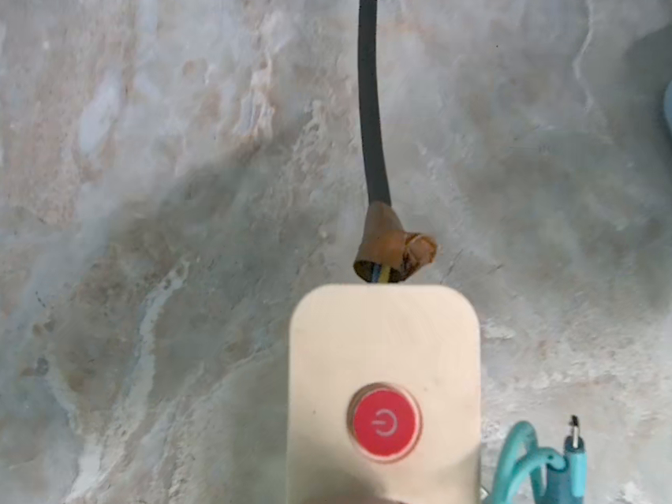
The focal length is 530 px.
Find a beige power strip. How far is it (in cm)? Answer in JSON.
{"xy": [385, 347], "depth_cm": 12.6}
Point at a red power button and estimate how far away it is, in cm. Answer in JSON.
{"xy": [385, 416], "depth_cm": 12.4}
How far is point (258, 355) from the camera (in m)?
0.21
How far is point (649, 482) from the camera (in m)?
0.23
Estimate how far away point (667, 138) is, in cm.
26.7
